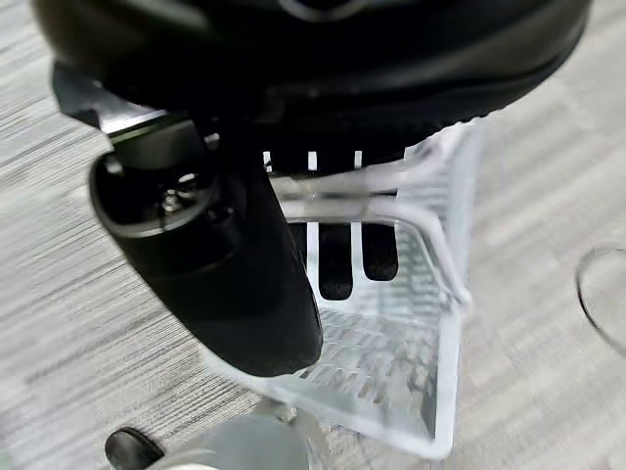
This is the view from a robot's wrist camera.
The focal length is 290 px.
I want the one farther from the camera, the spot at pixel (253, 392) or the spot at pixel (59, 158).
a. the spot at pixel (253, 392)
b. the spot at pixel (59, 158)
b
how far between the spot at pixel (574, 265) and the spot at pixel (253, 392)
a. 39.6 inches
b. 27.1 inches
b
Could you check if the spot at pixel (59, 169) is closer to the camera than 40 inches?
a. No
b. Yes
b
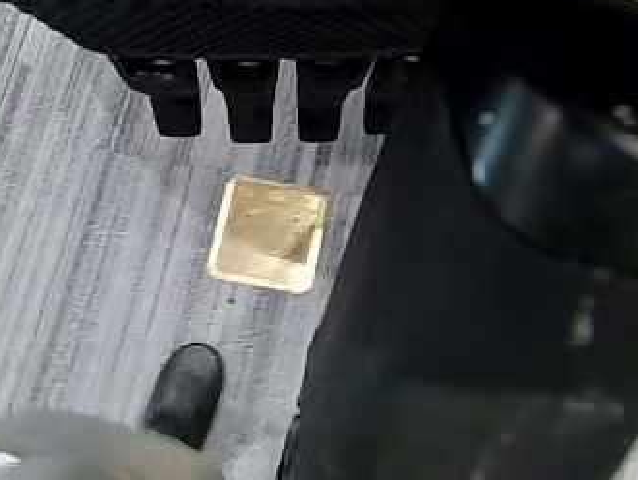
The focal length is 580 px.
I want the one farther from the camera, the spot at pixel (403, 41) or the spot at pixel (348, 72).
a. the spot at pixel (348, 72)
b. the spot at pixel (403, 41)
a
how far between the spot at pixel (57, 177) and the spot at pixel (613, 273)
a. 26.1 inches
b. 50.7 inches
a
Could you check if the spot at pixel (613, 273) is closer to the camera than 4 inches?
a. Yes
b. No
a
